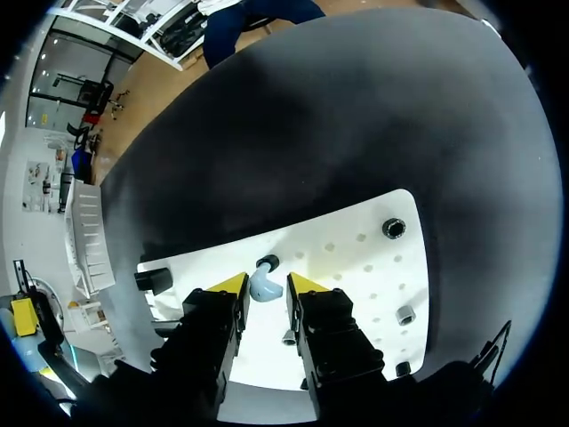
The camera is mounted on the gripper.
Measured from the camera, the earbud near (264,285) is 0.09 m away.
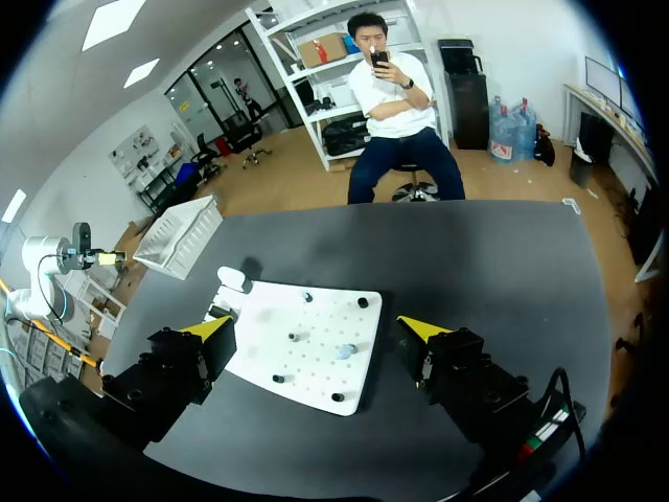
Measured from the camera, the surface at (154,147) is 3.09 m away.
